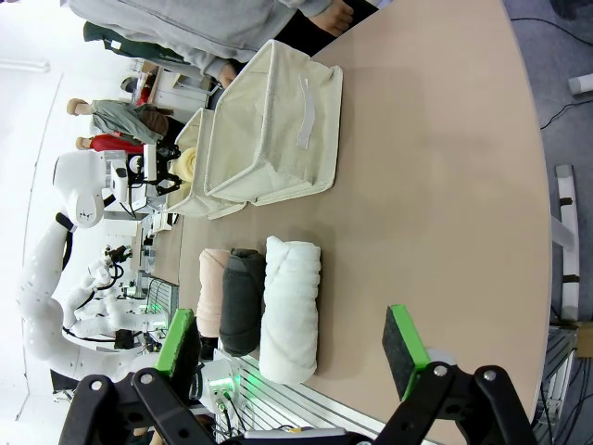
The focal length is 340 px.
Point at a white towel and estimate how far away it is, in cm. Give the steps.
Pixel: (289, 322)
Opposite edges: (287, 383), (292, 242)
Size in pixels = sqrt((292 - 287)^2 + (383 - 242)^2) = 141 px
True size ≈ 20.6 cm
Depth = focal length * true size / size in pixels = 340 * 20.6 / 141 = 49.7 cm
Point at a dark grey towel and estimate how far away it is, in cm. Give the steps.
Pixel: (244, 277)
Opposite edges: (237, 355), (246, 249)
Size in pixels = sqrt((246 - 237)^2 + (355 - 249)^2) = 106 px
True size ≈ 21.0 cm
Depth = focal length * true size / size in pixels = 340 * 21.0 / 106 = 67.4 cm
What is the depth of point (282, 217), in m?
0.632
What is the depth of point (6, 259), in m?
3.324
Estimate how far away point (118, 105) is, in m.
2.401
